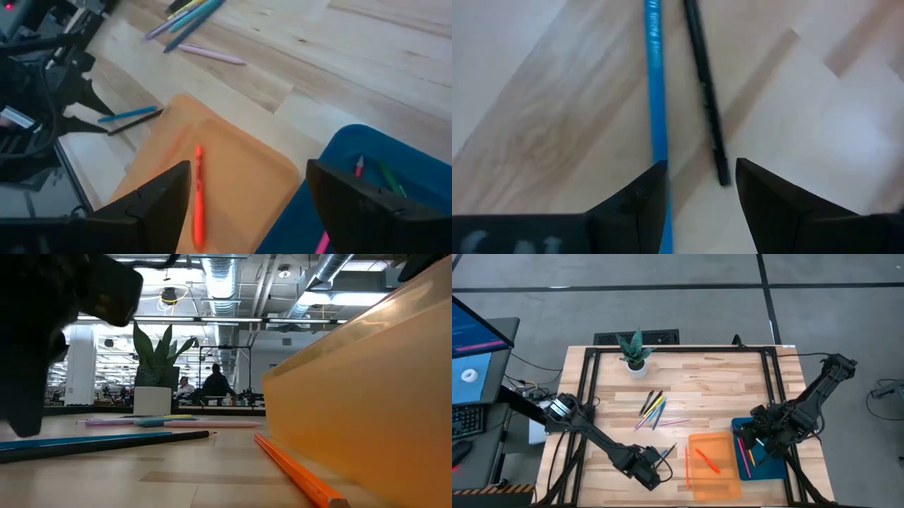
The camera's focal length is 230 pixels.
the black pencil seen at x=706, y=93 alignment move from the gripper's centerline ... right 0 centimeters / up 3 centimeters
left or right from the fingertips to the blue pencil seen at x=655, y=85 ... left
up/down move to align with the blue pencil seen at x=655, y=85 (tool frame) ... up 4 centimeters
